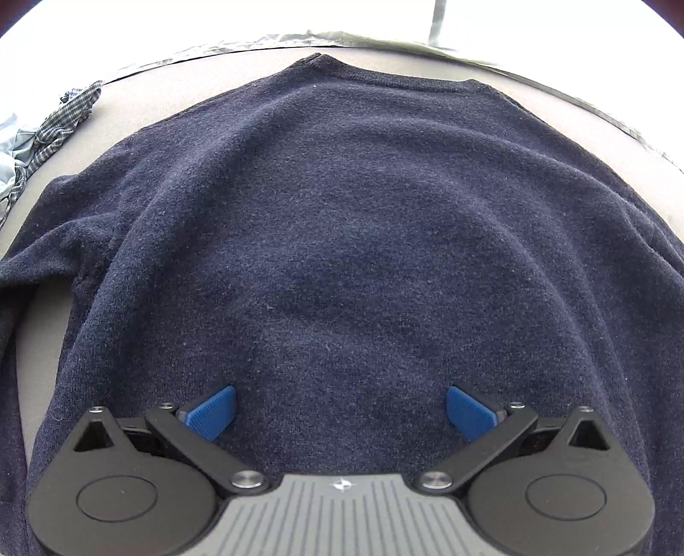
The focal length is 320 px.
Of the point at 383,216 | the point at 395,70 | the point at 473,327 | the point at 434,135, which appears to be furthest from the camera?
the point at 395,70

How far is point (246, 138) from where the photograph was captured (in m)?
0.198

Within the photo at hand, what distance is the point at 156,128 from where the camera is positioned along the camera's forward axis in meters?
0.224

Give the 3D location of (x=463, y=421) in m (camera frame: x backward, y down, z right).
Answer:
(-0.118, 0.045, 0.050)

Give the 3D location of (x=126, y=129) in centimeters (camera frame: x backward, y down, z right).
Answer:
(-25.5, -20.7, -24.4)

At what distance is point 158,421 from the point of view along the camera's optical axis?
0.264 feet

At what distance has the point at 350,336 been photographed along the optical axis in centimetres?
15.9

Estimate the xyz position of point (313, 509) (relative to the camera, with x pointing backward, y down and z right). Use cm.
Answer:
(-5.2, 3.8, -0.5)

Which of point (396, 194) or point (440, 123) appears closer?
point (396, 194)

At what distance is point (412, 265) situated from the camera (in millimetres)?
176

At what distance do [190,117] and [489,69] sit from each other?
1.248ft

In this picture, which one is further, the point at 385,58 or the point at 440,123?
the point at 385,58

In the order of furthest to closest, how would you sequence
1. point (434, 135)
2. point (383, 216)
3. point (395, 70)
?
point (395, 70), point (434, 135), point (383, 216)

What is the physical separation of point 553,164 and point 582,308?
13.6cm

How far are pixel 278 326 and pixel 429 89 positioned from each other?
27.6 cm

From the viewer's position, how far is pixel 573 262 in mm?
178

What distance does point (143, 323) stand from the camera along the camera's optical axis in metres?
0.152

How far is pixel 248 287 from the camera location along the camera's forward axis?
16.3 centimetres

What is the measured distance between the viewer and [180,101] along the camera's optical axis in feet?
0.879

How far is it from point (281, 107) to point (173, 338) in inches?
7.86

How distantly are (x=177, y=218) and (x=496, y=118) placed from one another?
0.961ft

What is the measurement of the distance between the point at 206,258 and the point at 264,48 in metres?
0.357

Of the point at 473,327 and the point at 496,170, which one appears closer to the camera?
the point at 473,327
